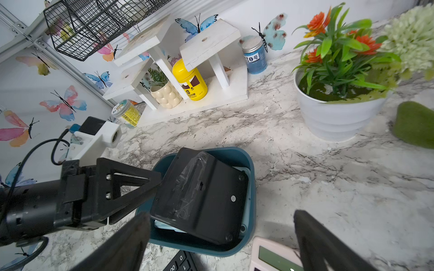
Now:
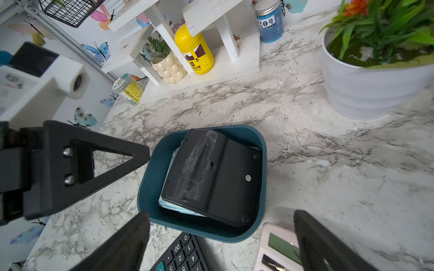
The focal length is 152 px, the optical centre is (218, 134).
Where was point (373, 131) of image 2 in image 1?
[344, 151]
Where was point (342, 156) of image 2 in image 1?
[320, 173]
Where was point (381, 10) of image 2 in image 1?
[329, 62]
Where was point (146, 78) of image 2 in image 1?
[143, 103]
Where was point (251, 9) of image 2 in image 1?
[239, 46]
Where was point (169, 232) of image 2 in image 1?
[164, 254]
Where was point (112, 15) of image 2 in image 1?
[116, 49]
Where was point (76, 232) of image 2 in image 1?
[65, 261]
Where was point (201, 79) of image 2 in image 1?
[195, 105]
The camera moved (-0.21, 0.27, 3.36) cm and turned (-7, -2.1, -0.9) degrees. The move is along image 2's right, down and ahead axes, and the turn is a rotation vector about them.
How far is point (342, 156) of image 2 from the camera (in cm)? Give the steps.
Match in image 1: (320, 173)
Lens distortion: small
Corrected for the turn = (320, 173) rotated by (7, 2.1, 0.9) degrees = (325, 156)
Parallax in x = 325 - 342 = -17 px
Pixels from centre = 325 - 218 = 107 px
Depth = (focal length × move right - pixels from centre × move ahead) / parallax = (152 × (-0.21) - 107 × 3.36) / (-17) = (-31.92 - 359.52) / (-17) = -391.44 / (-17) = 23.0 cm
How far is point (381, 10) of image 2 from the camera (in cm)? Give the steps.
Match in image 1: (329, 62)
Lens distortion: small, but non-square pixels can throw off triangulation
Estimated depth ≈ 14.7 cm
